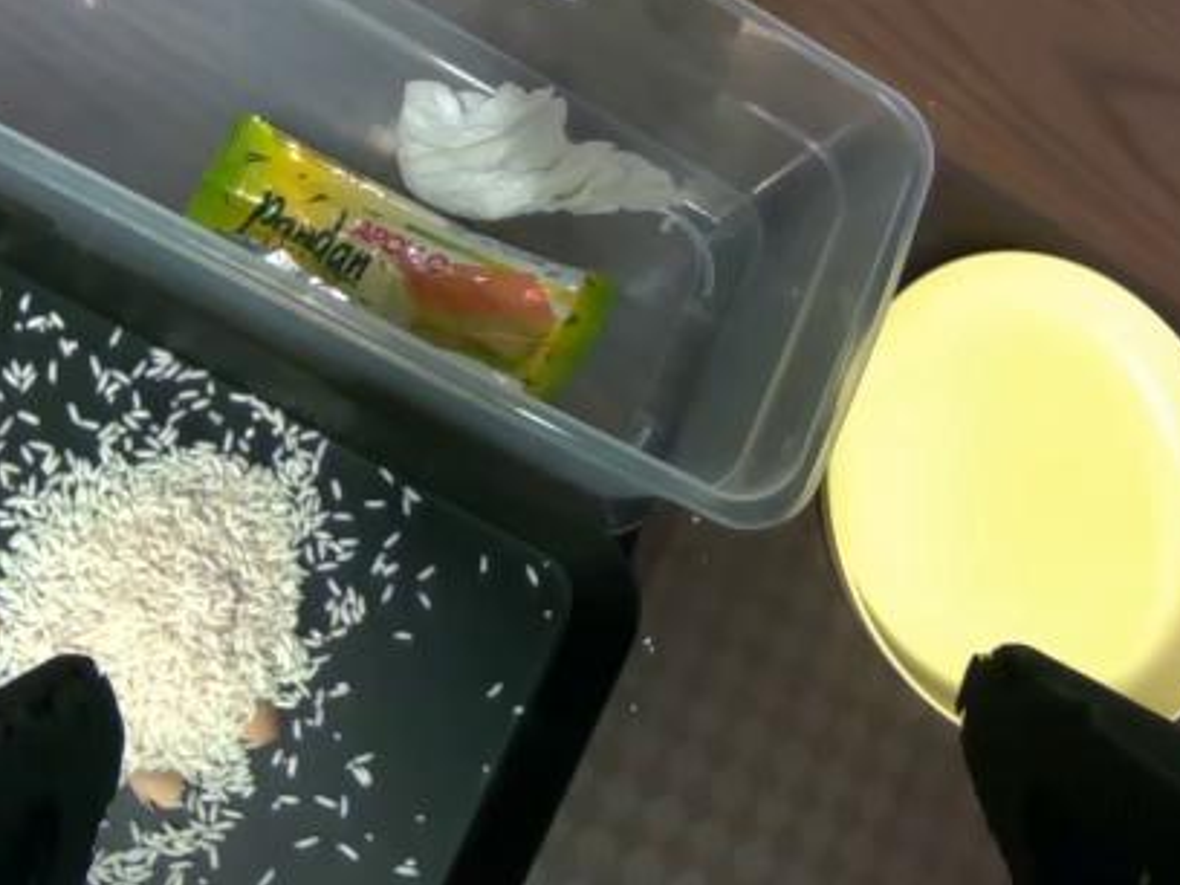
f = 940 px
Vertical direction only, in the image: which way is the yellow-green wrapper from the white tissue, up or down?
down
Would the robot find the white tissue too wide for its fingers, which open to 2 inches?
No
